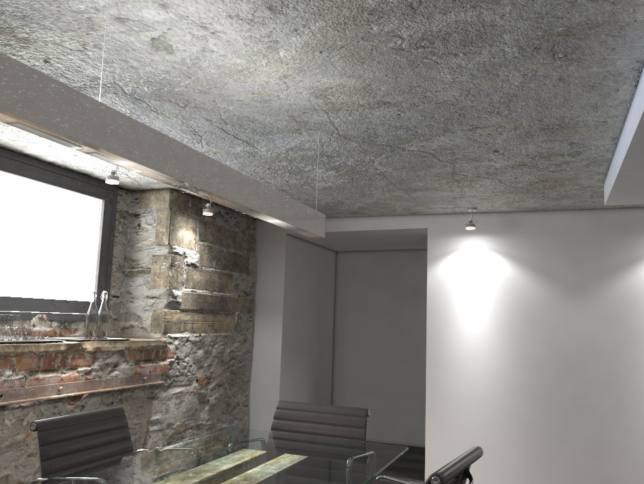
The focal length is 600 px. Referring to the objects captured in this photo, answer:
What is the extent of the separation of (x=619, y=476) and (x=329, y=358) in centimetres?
302

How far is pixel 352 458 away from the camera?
7.67 feet

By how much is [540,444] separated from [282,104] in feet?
11.1

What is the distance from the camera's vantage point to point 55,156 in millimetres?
3570

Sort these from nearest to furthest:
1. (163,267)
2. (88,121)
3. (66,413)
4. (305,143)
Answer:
(88,121) → (305,143) → (66,413) → (163,267)

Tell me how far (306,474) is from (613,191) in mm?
2410

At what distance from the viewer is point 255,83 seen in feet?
7.76

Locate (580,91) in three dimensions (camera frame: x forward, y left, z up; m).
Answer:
(2.34, -1.00, 0.58)

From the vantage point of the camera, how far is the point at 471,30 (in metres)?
1.89

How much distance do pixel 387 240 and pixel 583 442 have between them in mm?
2406

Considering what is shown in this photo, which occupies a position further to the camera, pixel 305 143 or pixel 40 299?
pixel 40 299

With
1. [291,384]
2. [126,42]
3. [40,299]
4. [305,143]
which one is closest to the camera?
[126,42]

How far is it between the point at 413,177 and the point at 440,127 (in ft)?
3.22

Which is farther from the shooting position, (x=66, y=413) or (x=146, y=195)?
(x=146, y=195)

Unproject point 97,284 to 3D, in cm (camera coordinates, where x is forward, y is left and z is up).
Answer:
(411, 154, -29)

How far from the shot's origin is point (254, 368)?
5.41 m

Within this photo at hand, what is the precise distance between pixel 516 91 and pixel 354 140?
921 mm

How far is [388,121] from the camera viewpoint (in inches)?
108

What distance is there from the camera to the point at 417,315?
6319mm

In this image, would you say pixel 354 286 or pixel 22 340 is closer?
pixel 22 340

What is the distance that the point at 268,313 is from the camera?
5.44m

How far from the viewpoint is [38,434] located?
2.18 meters

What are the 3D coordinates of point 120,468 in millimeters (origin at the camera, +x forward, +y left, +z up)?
(2062, 692, -776)
